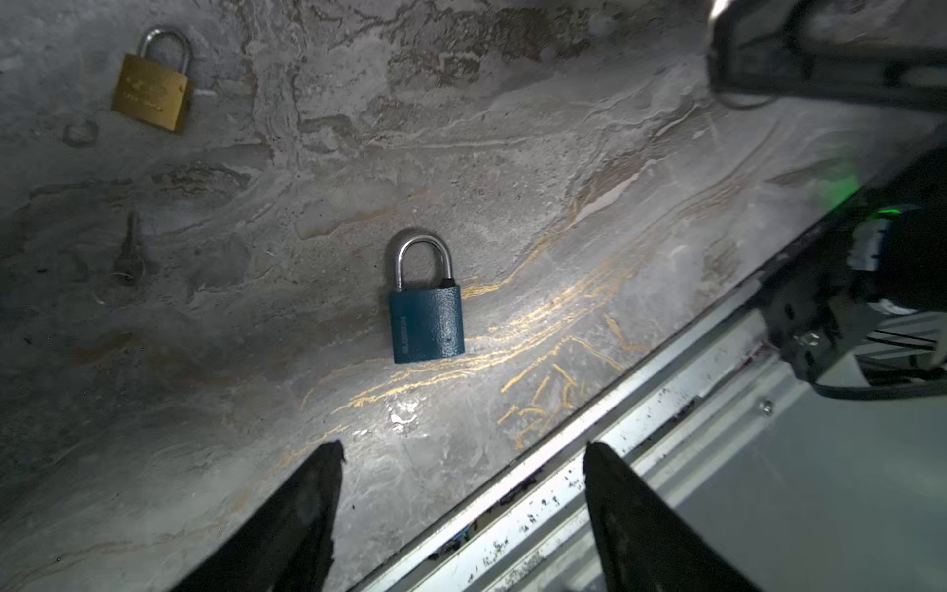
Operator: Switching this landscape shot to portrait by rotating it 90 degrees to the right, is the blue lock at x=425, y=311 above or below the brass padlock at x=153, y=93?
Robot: below
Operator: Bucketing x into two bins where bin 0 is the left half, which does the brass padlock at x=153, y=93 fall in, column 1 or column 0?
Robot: column 0
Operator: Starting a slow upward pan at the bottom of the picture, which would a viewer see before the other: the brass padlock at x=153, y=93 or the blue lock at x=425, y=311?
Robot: the blue lock
